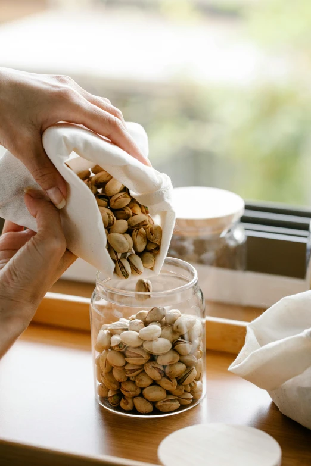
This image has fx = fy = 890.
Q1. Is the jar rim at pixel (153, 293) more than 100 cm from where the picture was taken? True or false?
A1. false

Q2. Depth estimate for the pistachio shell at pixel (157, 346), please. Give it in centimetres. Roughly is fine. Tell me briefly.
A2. Approximately 67 cm.

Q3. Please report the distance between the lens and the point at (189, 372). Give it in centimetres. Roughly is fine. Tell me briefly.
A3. 69 cm.

